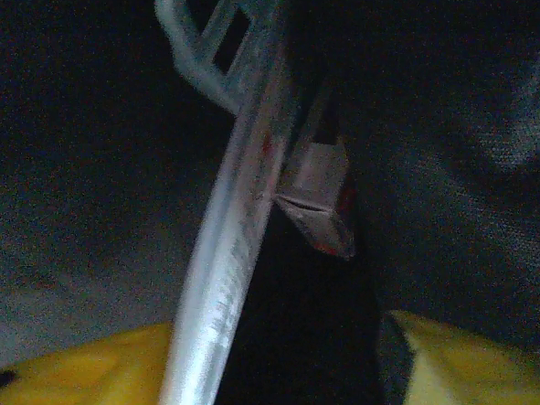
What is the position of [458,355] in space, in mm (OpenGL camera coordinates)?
(37, -30, -70)

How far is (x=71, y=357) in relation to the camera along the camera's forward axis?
2.85 inches

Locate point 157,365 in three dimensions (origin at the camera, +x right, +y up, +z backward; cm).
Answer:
(-2.6, -3.8, -8.3)

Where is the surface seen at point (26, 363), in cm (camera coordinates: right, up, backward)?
(-4.7, -3.1, -6.9)

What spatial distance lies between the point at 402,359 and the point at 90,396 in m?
0.06

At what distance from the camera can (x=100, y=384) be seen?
6.4cm

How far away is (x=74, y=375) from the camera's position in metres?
0.07

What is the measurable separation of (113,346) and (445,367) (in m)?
0.07

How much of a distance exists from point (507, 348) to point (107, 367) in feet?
0.26

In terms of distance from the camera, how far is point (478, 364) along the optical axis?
0.07 meters

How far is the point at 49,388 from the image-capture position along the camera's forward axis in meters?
0.06

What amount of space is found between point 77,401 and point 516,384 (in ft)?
0.23

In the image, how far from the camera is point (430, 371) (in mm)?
66

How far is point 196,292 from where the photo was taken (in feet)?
0.29

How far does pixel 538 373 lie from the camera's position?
6.1cm

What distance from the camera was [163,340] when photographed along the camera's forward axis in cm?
8.7
